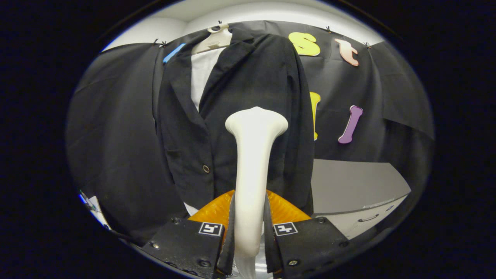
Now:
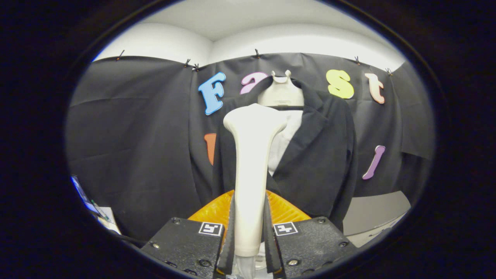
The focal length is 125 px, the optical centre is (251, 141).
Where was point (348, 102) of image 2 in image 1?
[313, 58]
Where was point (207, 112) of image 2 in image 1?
hidden
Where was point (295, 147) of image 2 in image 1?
[213, 77]
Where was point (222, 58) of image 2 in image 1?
[188, 33]
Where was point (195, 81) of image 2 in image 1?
[160, 56]
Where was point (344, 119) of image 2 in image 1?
[277, 49]
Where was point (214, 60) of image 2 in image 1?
[181, 36]
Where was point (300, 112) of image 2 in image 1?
[225, 48]
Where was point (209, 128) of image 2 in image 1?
hidden
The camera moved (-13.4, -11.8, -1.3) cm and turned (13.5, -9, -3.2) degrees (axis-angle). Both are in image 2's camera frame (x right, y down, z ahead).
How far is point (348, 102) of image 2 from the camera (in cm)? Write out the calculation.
In image 1: (313, 58)
Lens distortion: too large to triangulate
Depth by eye ≈ 54.3 cm
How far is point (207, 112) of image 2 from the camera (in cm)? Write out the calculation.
In image 1: hidden, so can't triangulate
Depth by eye ≈ 82.5 cm
